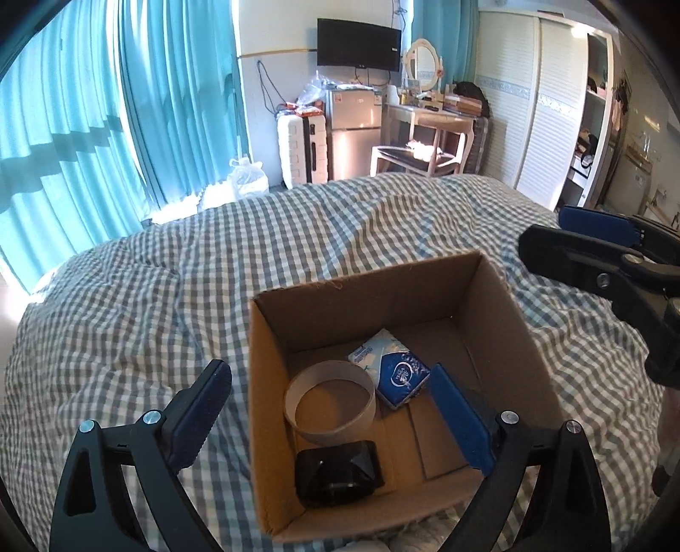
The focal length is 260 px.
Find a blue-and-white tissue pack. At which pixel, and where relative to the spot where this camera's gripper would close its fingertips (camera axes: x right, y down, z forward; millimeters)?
(393, 367), offset (63, 40, 115)

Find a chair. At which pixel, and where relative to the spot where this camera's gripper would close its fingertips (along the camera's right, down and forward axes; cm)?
(444, 123), offset (61.8, -94.4, 97.2)

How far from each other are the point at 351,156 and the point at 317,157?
0.284m

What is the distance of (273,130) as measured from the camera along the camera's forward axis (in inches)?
68.67

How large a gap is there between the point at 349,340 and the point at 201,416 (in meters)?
0.223

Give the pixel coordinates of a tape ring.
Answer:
(329, 401)

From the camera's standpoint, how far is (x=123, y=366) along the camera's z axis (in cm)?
23.3

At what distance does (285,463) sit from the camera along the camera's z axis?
0.177m

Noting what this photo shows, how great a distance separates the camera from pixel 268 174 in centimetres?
201.1

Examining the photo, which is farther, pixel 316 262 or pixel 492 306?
pixel 316 262

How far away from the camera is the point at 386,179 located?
50.7 cm

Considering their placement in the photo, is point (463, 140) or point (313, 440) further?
point (463, 140)

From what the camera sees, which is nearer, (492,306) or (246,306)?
(492,306)

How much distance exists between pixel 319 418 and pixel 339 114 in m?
1.834

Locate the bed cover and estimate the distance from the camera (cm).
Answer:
(298, 237), 41.1 cm

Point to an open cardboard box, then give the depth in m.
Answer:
(501, 323), 0.202 m

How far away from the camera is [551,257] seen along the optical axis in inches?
2.78

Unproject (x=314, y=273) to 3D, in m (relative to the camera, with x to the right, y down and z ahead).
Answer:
(-0.022, -0.025, 0.366)

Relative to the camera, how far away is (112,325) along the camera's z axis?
262 millimetres

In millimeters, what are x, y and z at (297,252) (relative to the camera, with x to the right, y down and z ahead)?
(-49, -58, 391)

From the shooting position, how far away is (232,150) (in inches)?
71.63

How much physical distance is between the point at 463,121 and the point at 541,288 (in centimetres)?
133.8

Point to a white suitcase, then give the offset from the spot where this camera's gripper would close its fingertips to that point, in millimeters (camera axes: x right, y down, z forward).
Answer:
[301, 149], offset (-186, -983, 1426)
